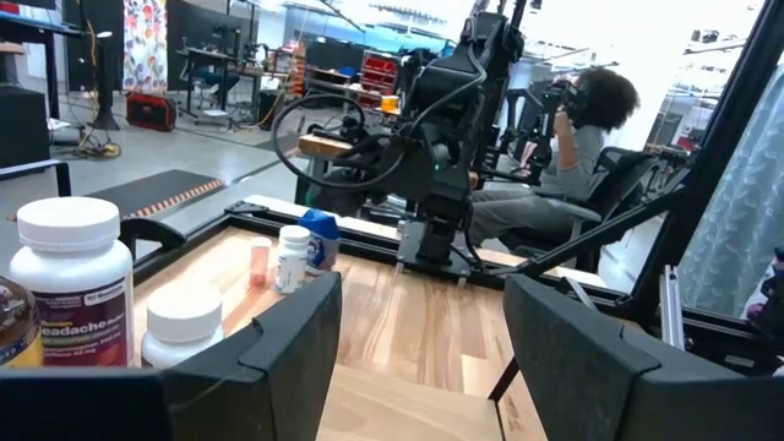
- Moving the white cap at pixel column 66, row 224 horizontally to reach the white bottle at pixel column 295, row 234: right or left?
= right
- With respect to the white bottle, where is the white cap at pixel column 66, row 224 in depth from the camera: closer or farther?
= closer
